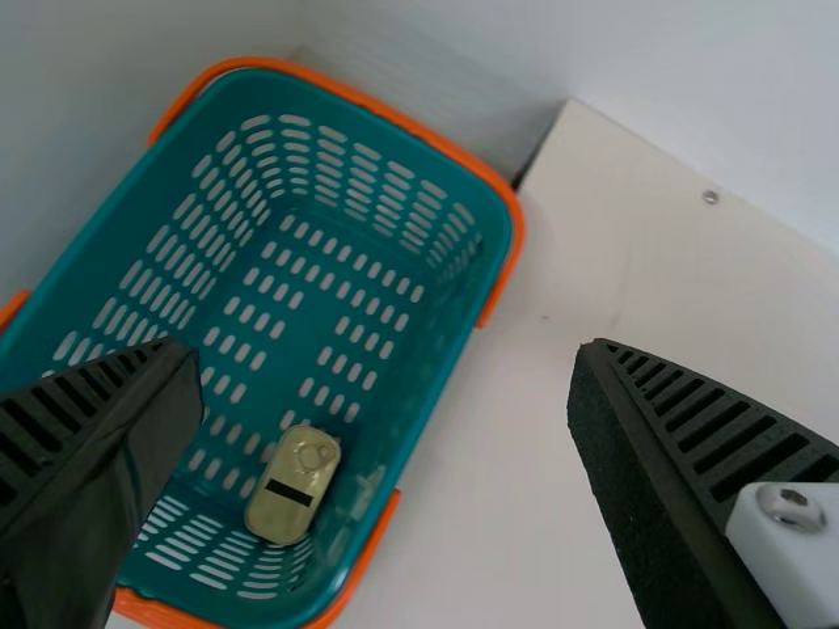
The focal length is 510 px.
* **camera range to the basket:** 50.7 centimetres.
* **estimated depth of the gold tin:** 45.7 centimetres.
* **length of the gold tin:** 10.3 centimetres.
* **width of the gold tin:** 5.5 centimetres.
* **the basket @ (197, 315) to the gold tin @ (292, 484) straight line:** 19.2 centimetres.
